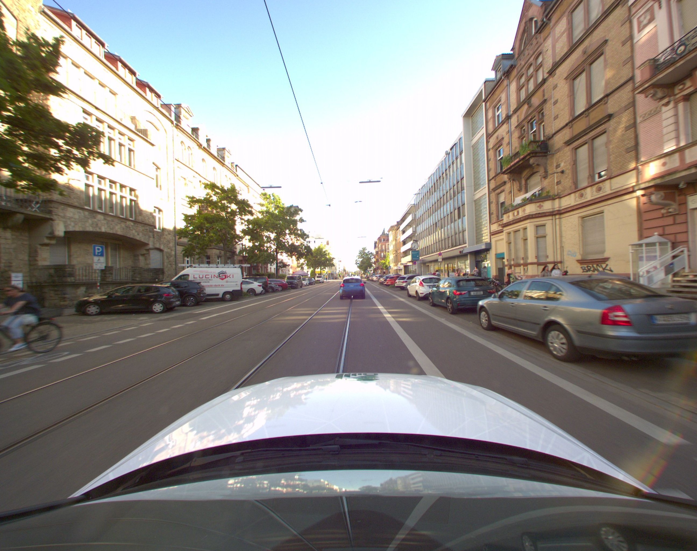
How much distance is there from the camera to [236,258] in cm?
3839

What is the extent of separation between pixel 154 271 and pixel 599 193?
2921cm

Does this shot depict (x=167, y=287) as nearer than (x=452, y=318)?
No

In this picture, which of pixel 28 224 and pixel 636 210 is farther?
pixel 28 224

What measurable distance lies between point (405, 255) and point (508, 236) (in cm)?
4343

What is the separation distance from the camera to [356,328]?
746 centimetres

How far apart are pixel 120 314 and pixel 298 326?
10352 mm

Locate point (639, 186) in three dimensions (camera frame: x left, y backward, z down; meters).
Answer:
(-11.16, -10.16, -3.36)

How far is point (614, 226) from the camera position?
12332 mm

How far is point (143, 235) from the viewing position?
2006 centimetres

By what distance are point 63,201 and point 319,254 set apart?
46469mm

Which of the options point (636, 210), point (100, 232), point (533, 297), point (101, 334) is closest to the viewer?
point (533, 297)

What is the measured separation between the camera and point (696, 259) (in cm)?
955

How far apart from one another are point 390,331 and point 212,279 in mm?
15692

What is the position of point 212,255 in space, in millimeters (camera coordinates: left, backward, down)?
(15920, -29392, -2097)

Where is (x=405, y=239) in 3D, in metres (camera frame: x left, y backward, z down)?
(-12.66, -63.39, -8.39)

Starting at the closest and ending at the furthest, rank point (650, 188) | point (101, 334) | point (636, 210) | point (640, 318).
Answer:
point (640, 318) < point (101, 334) < point (650, 188) < point (636, 210)

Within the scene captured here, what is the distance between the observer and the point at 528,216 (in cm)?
1647

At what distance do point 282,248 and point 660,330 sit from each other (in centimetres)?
3173

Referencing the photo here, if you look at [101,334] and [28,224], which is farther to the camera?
[28,224]

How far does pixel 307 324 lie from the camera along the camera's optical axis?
26.9 feet

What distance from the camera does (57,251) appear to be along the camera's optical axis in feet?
51.3

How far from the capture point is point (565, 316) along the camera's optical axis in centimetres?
439
